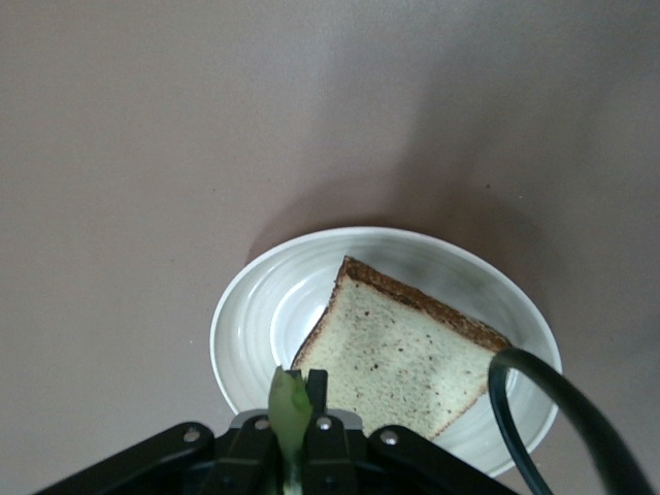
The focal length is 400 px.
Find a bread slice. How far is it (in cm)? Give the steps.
Pixel: (406, 360)
Edges: (317, 323), (473, 403)
Apparent size = √((473 − 317)² + (403 − 323)²) = 175 px
True size ≈ 10.3 cm
Distance = focal length × true size / apparent size = 400 × 10.3 / 175 = 23.5 cm
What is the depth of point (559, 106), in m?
0.169
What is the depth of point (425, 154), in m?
0.190
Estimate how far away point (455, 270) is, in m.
0.204
